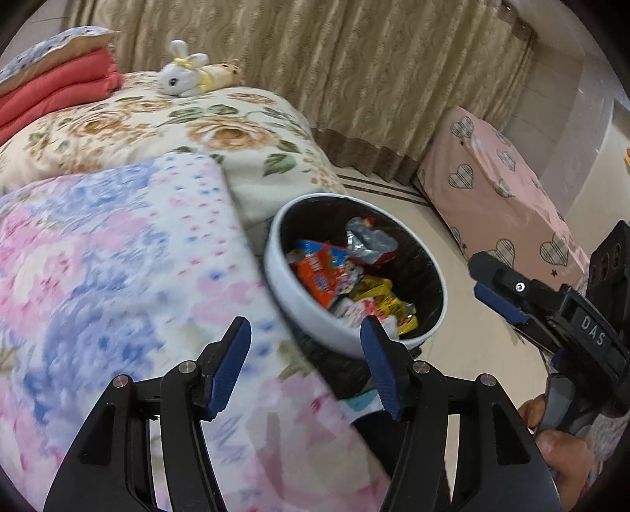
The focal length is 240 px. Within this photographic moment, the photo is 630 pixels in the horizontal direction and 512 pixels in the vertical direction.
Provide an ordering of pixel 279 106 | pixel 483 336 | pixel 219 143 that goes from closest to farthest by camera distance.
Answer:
pixel 219 143, pixel 279 106, pixel 483 336

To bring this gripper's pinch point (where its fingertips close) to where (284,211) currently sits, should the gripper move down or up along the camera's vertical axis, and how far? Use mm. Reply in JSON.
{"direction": "up", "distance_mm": 81}

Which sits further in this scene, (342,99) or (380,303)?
(342,99)

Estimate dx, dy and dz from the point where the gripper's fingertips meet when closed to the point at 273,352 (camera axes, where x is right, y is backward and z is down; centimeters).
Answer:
(-2.3, -4.5, 3.7)

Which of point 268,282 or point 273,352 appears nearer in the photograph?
point 273,352

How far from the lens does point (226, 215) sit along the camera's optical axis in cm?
27.4

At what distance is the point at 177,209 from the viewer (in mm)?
257

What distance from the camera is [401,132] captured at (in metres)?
1.495

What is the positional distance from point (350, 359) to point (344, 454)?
0.255 ft

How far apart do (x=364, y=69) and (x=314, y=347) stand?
1.647 meters

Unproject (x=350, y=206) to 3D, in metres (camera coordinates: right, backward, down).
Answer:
(0.061, -0.304, -0.067)

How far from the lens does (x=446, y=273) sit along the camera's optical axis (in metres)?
1.174

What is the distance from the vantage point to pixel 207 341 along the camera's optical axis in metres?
0.169

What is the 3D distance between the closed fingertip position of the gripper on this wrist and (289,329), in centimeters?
6.8

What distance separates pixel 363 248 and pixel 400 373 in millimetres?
197

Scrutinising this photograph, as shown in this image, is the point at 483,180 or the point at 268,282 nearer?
the point at 268,282

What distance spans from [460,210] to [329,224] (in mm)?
1468

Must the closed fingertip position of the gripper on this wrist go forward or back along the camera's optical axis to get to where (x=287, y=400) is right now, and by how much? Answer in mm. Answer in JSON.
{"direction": "forward", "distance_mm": 22}

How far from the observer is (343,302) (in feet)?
0.876

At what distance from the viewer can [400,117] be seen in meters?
1.411

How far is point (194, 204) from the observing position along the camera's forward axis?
0.269m

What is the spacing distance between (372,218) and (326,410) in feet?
0.783

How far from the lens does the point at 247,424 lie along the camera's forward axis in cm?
13.3

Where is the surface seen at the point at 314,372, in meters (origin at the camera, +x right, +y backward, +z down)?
(0.009, -0.176, 0.089)

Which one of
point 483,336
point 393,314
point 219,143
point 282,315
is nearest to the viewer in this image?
point 282,315

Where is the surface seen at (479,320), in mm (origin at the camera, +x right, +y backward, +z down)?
(918, -991, 322)

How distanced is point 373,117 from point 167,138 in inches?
58.95
